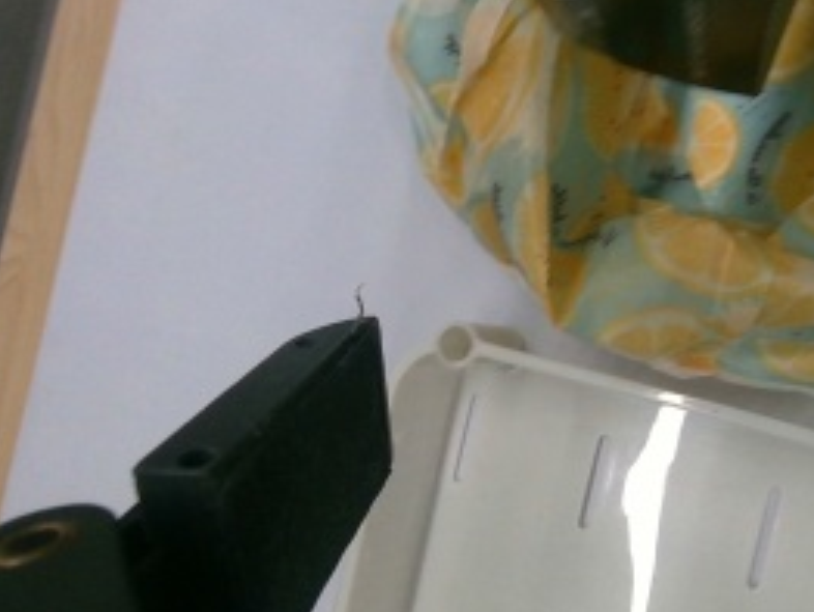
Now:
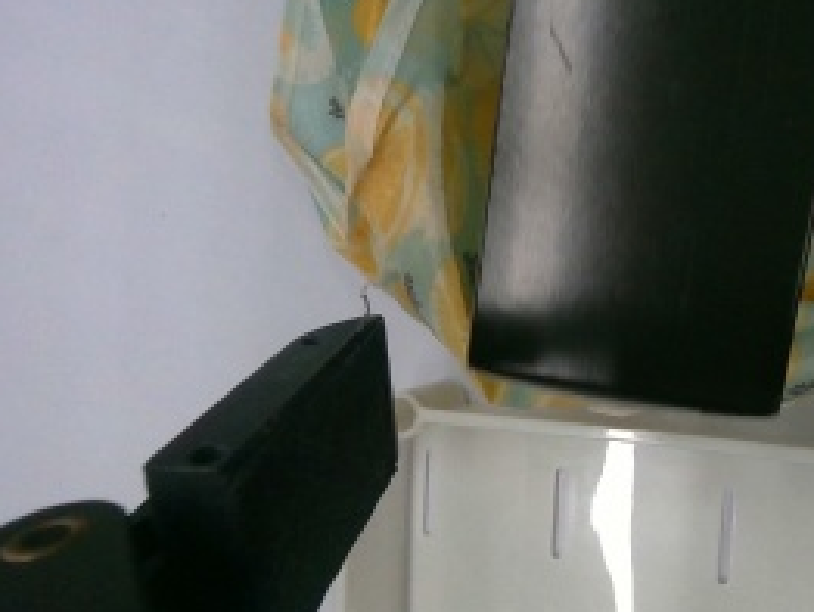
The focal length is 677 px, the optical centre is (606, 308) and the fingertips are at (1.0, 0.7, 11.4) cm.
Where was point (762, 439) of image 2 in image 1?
out of view
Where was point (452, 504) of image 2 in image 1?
[487, 453]
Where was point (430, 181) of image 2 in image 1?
[537, 92]
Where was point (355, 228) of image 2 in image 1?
[449, 152]
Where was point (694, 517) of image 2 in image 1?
[734, 508]
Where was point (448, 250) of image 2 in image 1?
[542, 162]
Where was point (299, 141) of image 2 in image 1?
[412, 66]
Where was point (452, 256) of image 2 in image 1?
[544, 169]
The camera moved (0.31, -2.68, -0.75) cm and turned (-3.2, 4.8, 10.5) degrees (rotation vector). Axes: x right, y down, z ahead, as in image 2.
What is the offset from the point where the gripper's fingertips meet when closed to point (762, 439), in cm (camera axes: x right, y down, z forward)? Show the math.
Match in image 1: out of view, so can't triangulate
Depth ≈ 23.2 cm
Right of the camera = (x - centre x) × depth / focal length = (762 - 606) × 23.2 / 677 = 5.3 cm
Down from the camera = (y - centre y) × depth / focal length = (439 - 308) × 23.2 / 677 = 4.5 cm
Offset = (right, down, depth) - fingertips = (5.3, 4.5, 23.2) - (1.0, 0.7, 11.4) = (4.3, 3.8, 11.8) cm
Between the fingers? no
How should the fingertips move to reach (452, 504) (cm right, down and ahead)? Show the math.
Match in image 1: (487, 453)
Lens distortion: small
Corrected for the turn = (487, 453) rotated by (3.2, -4.8, -10.5) degrees = (455, 441)
Parallax in y = 441 - 504 = -63 px
Pixels from centre = 441 - 308 = 133 px
Depth = (focal length × move down - pixels from centre × move ahead) / parallax = (677 × (-2.68) - 133 × (-0.75)) / (-63) = (-1814.36 - (-99.75)) / (-63) = -1714.61 / (-63) = 27.2 cm
Right of the camera = (x - centre x) × depth / focal length = (452 - 606) × 27.2 / 677 = -6.2 cm
Down from the camera = (y - centre y) × depth / focal length = (504 - 308) × 27.2 / 677 = 7.9 cm
Offset = (right, down, depth) - fingertips = (-6.2, 7.9, 27.2) - (1.0, 0.7, 11.4) = (-7.2, 7.2, 15.8) cm
Between the fingers? no
